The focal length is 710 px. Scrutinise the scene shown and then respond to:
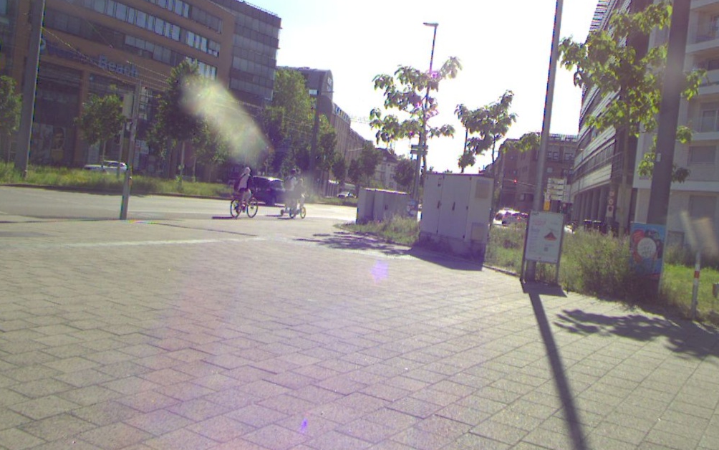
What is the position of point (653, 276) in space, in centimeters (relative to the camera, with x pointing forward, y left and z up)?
(1163, -491, -83)

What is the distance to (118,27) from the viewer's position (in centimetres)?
8017

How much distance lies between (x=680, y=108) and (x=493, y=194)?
5.42 meters

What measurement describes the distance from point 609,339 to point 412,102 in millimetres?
15600

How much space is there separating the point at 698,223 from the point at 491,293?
126ft

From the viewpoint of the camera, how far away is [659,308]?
427 inches

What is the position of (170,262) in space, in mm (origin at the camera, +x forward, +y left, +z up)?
(10621, 2797, -528)

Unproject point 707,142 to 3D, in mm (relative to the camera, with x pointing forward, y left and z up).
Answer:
(42908, -21612, 4923)

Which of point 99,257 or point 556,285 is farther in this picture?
point 556,285

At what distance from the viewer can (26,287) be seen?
7.51 meters

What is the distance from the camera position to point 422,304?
894cm

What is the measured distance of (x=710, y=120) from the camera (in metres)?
42.1

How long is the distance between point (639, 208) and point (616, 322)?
43.5m

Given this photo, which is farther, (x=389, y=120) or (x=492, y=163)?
(x=492, y=163)

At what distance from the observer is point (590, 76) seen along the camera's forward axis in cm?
1472

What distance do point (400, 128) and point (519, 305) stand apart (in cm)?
1499

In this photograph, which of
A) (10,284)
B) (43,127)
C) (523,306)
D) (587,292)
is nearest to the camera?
(10,284)

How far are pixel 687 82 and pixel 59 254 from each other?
11701 millimetres

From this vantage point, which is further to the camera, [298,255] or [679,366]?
[298,255]

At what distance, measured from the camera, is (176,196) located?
34.3 m

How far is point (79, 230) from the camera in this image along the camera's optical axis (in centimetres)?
1442

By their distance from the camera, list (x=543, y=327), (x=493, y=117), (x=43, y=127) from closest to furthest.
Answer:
(x=543, y=327) → (x=493, y=117) → (x=43, y=127)

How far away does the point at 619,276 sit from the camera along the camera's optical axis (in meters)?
11.7
